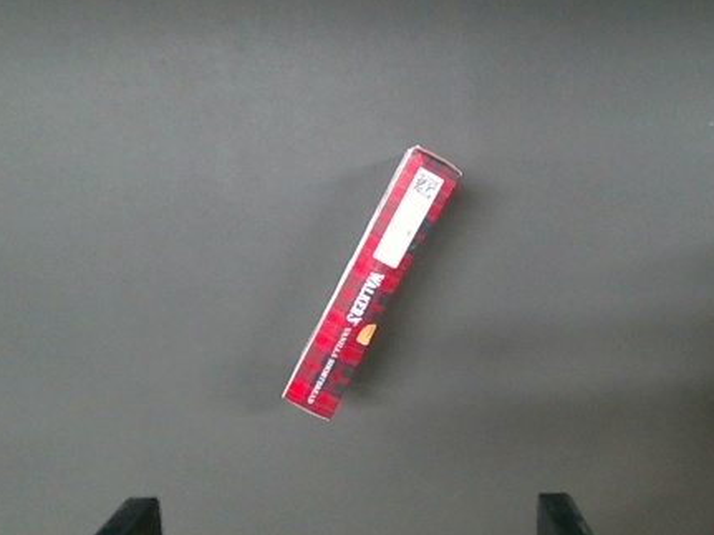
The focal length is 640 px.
- Which lies at a shorter distance from the camera: the surface at (448, 183) or the surface at (671, 178)?
A. the surface at (448, 183)
B. the surface at (671, 178)
- A
- depth of the surface at (88, 236)
A. 371 mm
B. 569 mm
C. 241 mm
- B
- depth of the surface at (224, 285)
A. 1899 mm
B. 1040 mm
C. 569 mm
- C
- How far from the camera would you say the surface at (658, 270) is?
A. 252 mm
B. 115 mm
C. 552 mm
- C
- Let me know the depth of the surface at (713, 121).
A. 537 mm
B. 981 mm
- A
- Range to the surface at (143, 113)?
A. 555 mm
B. 333 mm
- A
- Based on this photo, what's the distance between the surface at (88, 236) and the surface at (658, 270)?
A. 498 mm
B. 349 mm
C. 711 mm
- A
